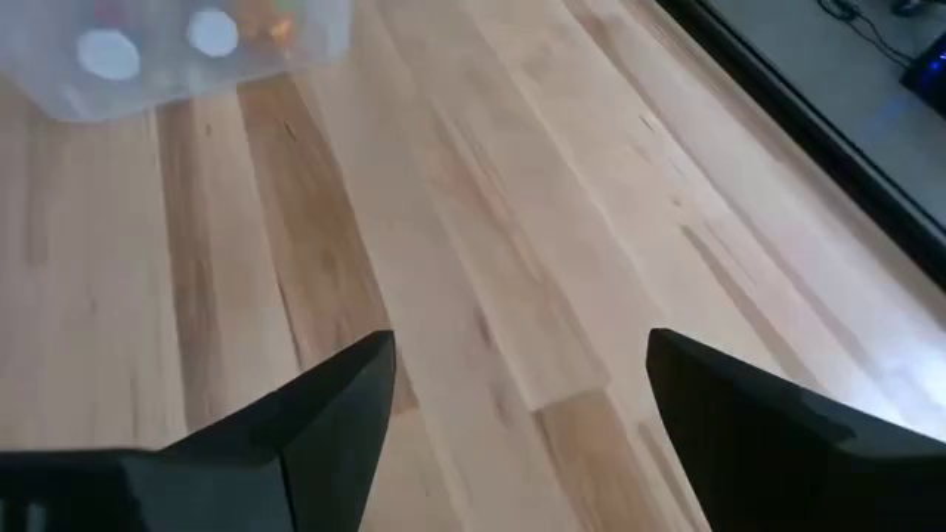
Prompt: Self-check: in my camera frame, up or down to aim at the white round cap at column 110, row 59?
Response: up

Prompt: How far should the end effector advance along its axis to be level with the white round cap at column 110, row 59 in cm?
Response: 16.2

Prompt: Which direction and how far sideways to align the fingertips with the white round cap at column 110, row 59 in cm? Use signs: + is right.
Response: -19.8

